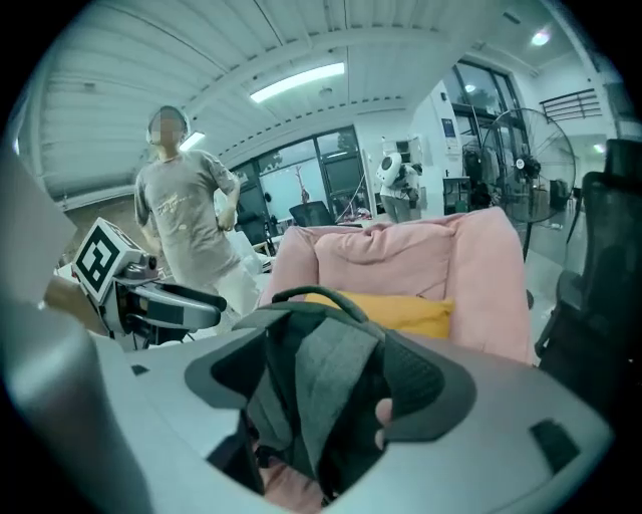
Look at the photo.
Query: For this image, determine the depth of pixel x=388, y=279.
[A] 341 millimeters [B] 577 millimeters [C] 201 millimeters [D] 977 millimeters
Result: [A] 341 millimeters
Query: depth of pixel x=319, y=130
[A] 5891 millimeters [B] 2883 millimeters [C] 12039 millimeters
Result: [B] 2883 millimeters
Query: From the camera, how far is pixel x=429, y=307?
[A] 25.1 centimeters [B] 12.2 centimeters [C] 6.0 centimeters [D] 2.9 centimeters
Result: [A] 25.1 centimeters
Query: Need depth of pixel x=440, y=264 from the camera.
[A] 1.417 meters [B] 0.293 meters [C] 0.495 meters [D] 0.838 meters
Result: [B] 0.293 meters
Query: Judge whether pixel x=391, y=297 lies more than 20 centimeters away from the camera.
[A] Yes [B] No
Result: [A] Yes
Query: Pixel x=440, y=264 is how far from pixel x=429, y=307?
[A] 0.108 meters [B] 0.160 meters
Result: [A] 0.108 meters
